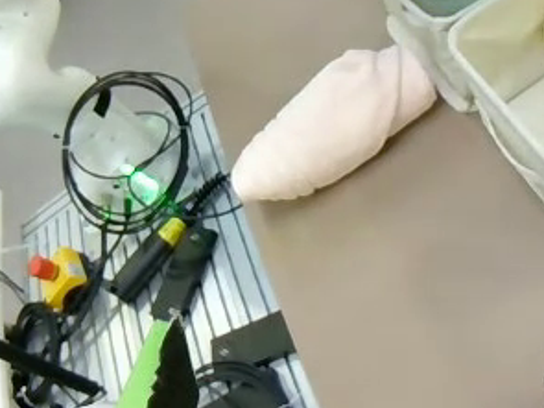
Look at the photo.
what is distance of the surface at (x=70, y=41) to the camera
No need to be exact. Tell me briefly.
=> About 348cm from the camera.
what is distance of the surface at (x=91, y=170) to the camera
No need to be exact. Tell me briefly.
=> About 106cm from the camera.
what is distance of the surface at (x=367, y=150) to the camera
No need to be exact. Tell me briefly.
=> About 71cm from the camera.
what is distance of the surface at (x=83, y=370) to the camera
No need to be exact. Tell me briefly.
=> About 103cm from the camera.
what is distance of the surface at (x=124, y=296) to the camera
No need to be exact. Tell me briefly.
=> About 102cm from the camera.
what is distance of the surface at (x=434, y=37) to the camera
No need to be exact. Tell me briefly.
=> About 62cm from the camera.
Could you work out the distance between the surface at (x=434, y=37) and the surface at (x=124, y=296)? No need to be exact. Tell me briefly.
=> 64cm
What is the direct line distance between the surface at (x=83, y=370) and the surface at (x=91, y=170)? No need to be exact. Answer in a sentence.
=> The distance is about 32cm.
